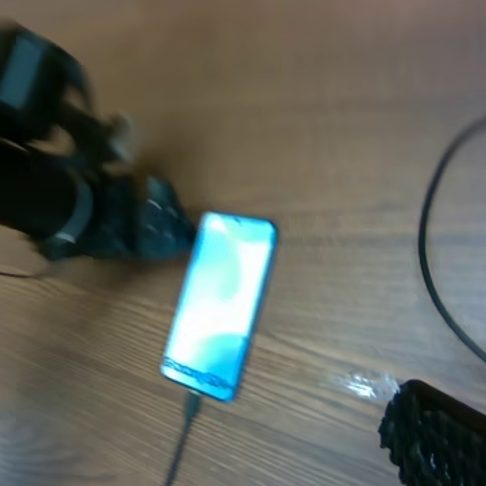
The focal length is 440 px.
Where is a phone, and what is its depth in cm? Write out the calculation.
Location: (235, 242)
Edge pixels: (196, 389), (244, 216)
Span in pixels = sqrt((244 - 196)^2 + (389 - 216)^2) = 180 px
True span: about 15.9 cm
Depth = focal length * true span / span in pixels = 440 * 15.9 / 180 = 38.9 cm
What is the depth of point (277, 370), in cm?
35.6
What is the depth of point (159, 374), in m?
0.410
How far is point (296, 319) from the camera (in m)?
0.359
